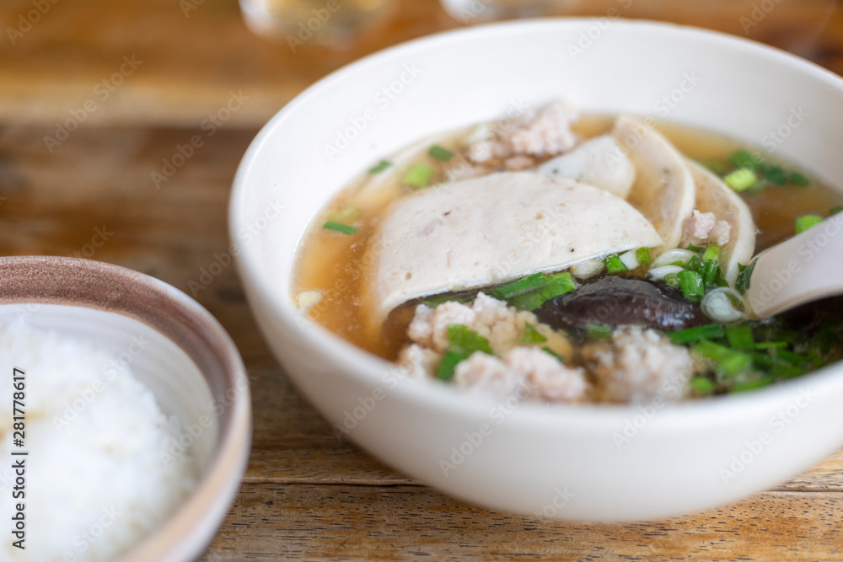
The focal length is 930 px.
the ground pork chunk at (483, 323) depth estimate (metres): 0.194
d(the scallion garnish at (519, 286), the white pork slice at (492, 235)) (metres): 0.014
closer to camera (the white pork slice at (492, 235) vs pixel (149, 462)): pixel (149, 462)
